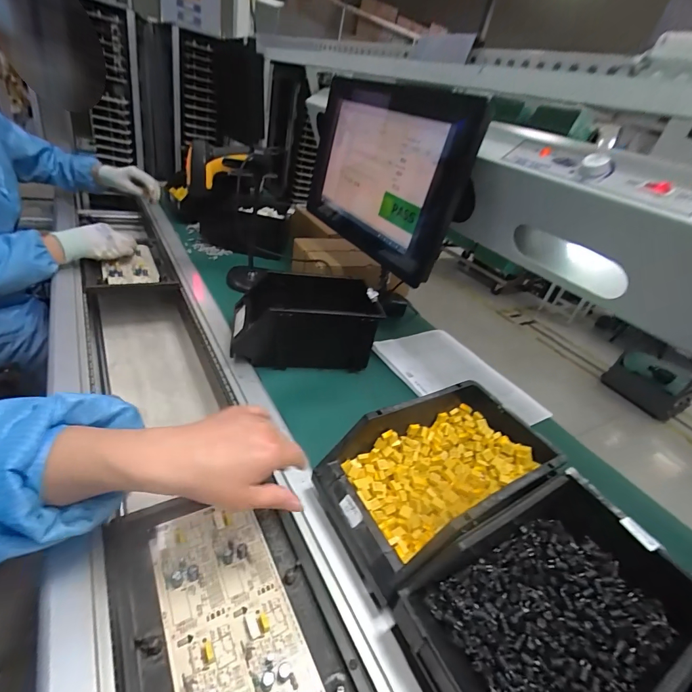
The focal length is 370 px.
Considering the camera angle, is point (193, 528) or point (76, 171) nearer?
point (193, 528)

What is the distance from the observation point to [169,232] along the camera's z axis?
1.019 metres

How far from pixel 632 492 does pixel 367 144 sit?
0.690 m

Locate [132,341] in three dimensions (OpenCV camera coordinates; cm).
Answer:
(-47.0, -0.9, 81.9)

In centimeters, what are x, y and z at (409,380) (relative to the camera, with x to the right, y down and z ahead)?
(11.8, 6.4, 69.0)

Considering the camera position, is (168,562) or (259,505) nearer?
(259,505)

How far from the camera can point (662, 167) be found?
0.434m

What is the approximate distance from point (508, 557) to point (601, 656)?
9.3cm

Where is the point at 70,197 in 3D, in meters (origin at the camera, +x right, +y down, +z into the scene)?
(-1.002, -0.541, 1.350)

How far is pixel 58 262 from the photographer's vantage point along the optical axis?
0.760 m

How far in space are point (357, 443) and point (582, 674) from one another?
0.883 feet

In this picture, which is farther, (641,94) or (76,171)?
(76,171)

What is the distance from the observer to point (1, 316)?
0.896m

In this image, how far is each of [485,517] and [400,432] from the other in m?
0.148

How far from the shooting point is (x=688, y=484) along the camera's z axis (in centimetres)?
201.2

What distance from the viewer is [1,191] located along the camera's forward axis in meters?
0.808

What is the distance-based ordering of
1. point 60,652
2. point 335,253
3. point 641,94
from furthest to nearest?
1. point 335,253
2. point 641,94
3. point 60,652

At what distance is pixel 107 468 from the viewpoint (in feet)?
0.949

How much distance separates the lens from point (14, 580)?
0.892 metres

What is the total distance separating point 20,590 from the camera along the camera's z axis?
0.892m

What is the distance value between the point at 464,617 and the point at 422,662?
0.050 m

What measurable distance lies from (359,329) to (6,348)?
88.3 centimetres

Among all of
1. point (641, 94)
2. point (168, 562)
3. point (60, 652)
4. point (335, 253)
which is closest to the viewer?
point (60, 652)
